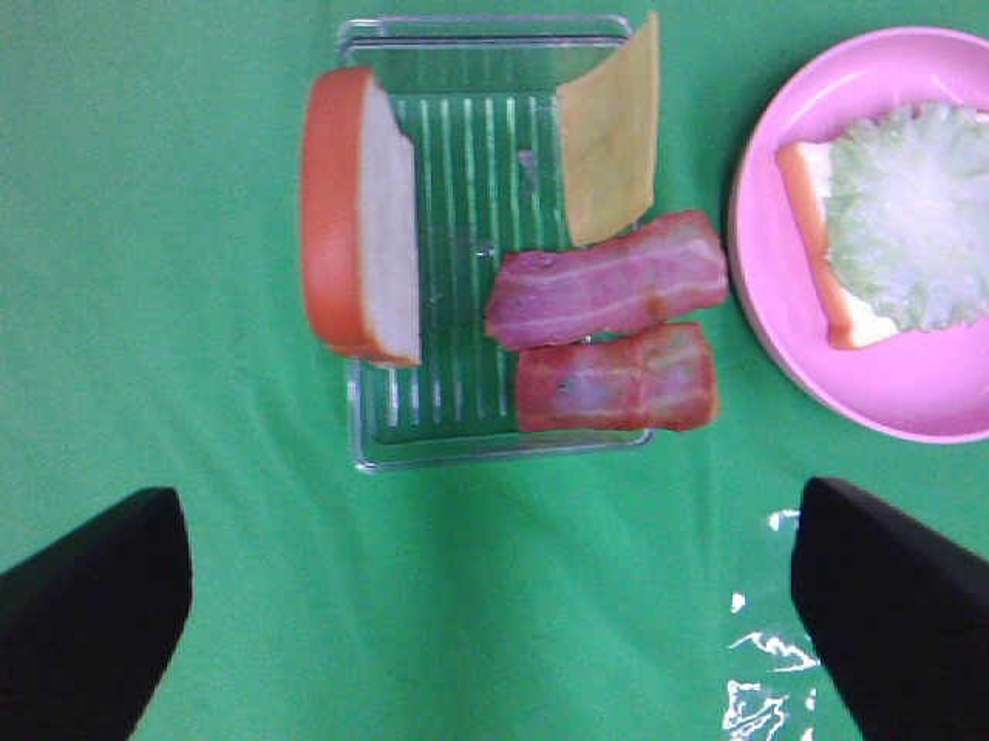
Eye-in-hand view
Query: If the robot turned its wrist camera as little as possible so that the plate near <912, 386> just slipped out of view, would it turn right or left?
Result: Left
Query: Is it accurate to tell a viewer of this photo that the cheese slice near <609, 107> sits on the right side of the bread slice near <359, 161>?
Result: Yes
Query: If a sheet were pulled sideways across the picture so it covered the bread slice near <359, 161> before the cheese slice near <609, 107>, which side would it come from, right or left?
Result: Left
